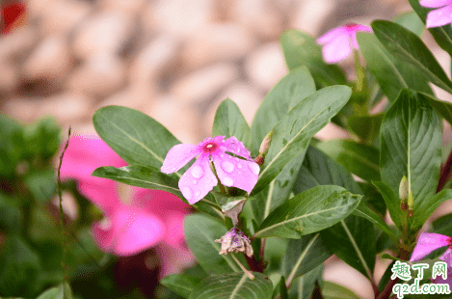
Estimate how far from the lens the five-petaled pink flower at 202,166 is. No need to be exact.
25 centimetres

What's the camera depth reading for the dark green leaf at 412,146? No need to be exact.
29 centimetres

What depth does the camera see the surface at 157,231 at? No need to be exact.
36 centimetres

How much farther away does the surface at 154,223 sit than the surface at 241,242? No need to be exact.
11 centimetres

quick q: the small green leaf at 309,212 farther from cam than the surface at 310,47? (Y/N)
N

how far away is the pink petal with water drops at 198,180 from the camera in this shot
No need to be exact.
25 centimetres

